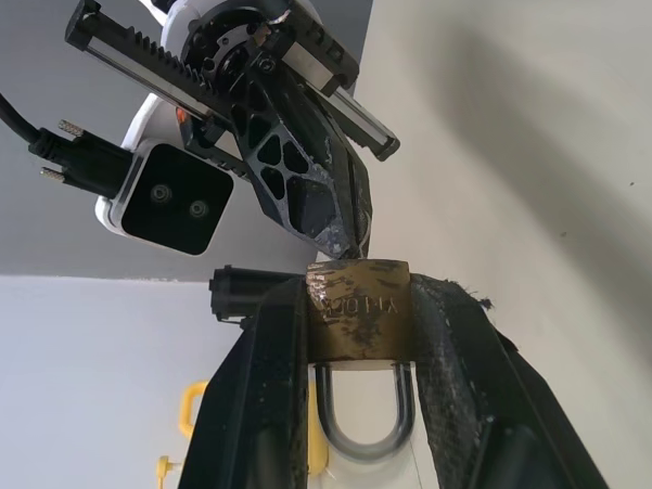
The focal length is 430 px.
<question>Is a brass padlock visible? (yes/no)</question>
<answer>yes</answer>
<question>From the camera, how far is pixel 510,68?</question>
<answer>9.7 in</answer>
